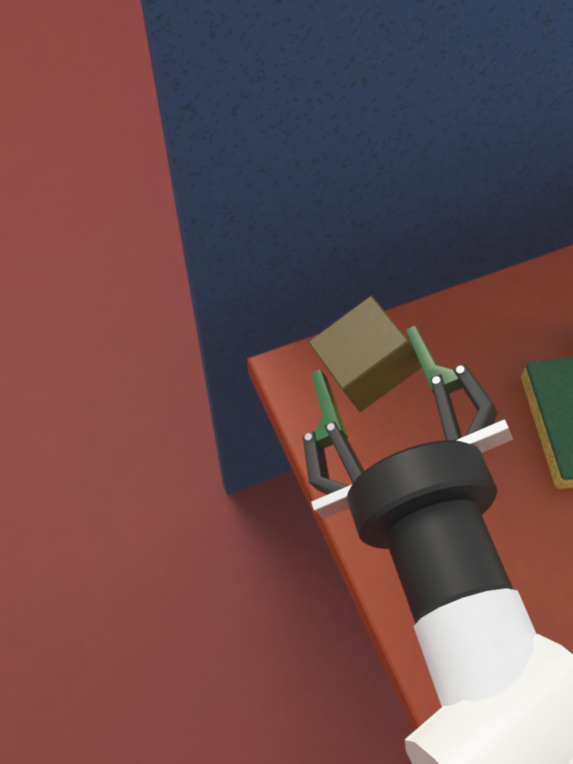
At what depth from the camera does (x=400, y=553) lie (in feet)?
1.43

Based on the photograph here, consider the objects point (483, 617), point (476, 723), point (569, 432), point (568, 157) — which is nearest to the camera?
point (476, 723)

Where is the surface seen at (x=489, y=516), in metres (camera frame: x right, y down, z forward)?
(0.163, 0.108, 0.664)

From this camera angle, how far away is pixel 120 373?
1438 mm

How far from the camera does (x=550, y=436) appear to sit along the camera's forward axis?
0.67m

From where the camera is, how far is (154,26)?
1.929 ft

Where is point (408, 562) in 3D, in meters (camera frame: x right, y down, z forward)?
(0.064, 0.094, 0.431)

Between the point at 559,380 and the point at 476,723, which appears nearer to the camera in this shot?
the point at 476,723

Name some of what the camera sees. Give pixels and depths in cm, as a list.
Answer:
- block (365, 354): 49.6 cm

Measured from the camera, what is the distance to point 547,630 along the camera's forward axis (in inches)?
24.34

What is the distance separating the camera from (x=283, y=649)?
3.934 feet

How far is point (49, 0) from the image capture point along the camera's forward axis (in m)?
1.97

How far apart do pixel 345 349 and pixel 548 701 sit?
0.23 metres

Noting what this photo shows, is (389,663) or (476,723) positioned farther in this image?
(389,663)

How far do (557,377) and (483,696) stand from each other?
1.239 feet

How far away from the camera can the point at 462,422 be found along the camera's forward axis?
0.71m

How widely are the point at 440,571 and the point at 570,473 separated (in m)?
0.28

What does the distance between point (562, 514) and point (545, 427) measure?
0.07 m
